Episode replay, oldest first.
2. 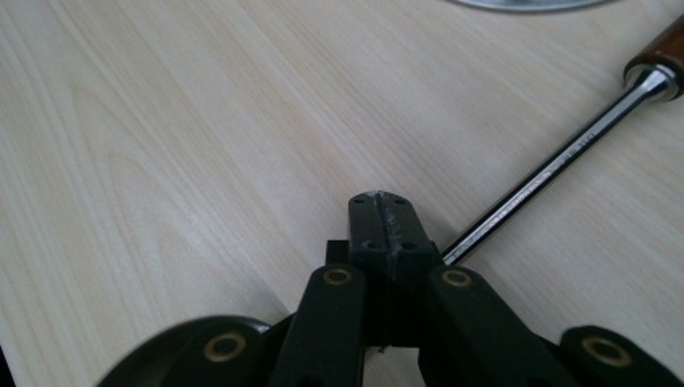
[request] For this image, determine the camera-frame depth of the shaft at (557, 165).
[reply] 11.1 centimeters or so.
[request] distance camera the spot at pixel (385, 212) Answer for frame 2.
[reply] Roughly 9.0 centimeters.
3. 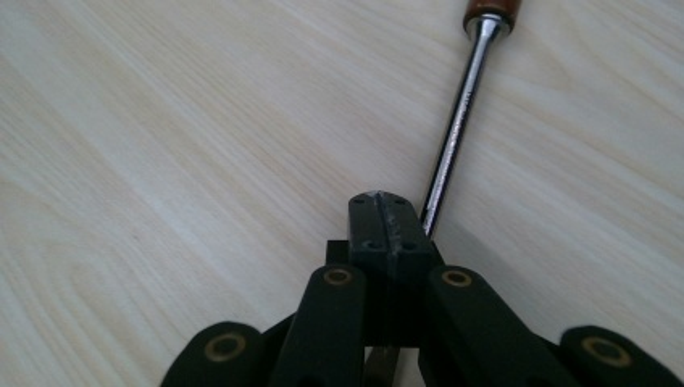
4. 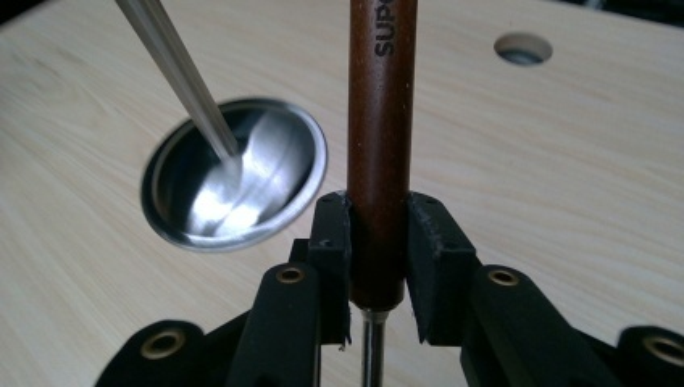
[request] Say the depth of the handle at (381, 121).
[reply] I'd estimate 8.6 centimeters.
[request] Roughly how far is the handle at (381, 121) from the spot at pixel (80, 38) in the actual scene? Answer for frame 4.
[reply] It comes to 47.1 centimeters.
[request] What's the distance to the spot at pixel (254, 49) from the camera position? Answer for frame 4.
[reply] Looks like 35.2 centimeters.
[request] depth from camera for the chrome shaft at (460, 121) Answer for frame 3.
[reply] 12.0 centimeters or so.
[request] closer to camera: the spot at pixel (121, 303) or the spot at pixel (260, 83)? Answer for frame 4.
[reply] The spot at pixel (121, 303), by the look of it.
